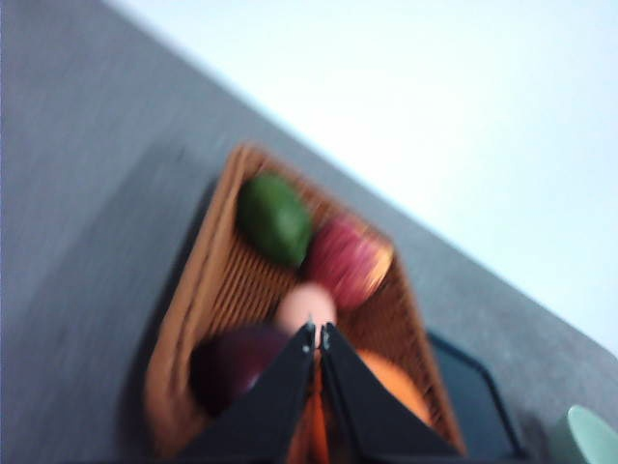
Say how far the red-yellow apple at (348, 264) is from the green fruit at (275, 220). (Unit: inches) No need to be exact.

3

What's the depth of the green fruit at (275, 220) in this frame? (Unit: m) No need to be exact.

0.36

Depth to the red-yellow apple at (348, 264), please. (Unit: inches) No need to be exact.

14

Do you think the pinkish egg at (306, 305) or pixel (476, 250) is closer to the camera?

pinkish egg at (306, 305)

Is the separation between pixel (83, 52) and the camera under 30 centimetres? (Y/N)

N.

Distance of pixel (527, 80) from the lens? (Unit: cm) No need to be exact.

69

